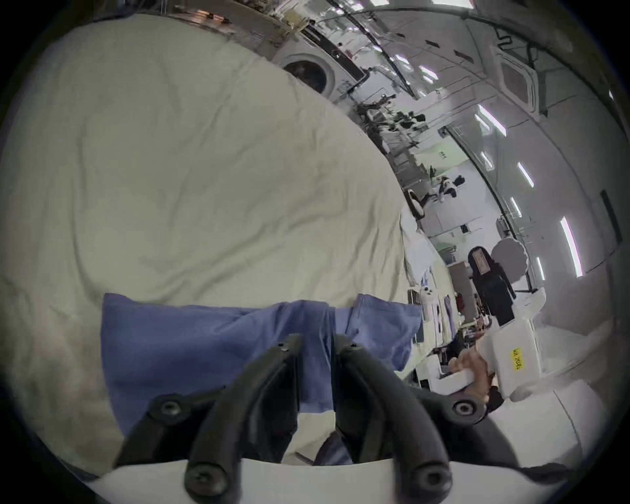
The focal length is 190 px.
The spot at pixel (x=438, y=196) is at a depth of 130.3in.
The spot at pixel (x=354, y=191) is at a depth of 18.4in.
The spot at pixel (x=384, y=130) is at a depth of 140.0in.
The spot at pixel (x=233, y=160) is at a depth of 8.7in.
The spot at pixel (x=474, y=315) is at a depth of 93.4in.
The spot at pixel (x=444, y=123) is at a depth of 176.9in.
